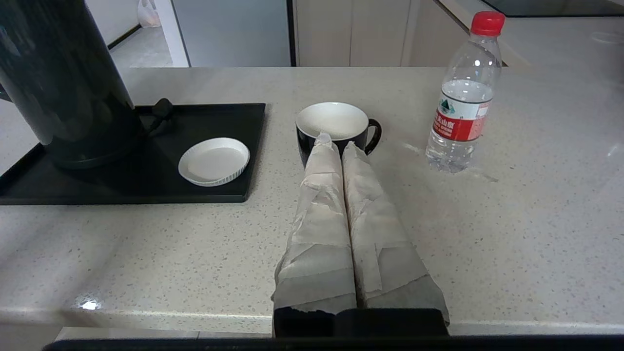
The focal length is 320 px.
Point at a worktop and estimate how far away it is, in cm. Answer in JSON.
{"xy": [487, 234], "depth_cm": 37.3}
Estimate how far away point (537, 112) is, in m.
0.562
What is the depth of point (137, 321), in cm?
31.8
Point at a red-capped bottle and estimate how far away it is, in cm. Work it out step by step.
Location: (460, 92)
Endpoints: (442, 82), (493, 97)
Size in the image = sqrt((493 - 442)^2 + (97 - 82)^2) = 53 px
Physical size: about 6.3 cm
Depth = focal length * physical size / size in the image = 320 * 6.3 / 53 = 38.0 cm
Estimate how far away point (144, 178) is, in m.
0.450
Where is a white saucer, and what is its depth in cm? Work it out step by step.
Location: (213, 161)
Endpoints: (178, 171), (250, 153)
Size in the image = sqrt((250 - 178)^2 + (171 - 153)^2) = 74 px
Physical size: about 10.5 cm
Depth = focal length * physical size / size in the image = 320 * 10.5 / 74 = 45.4 cm
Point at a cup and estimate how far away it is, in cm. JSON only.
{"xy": [337, 125], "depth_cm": 45.3}
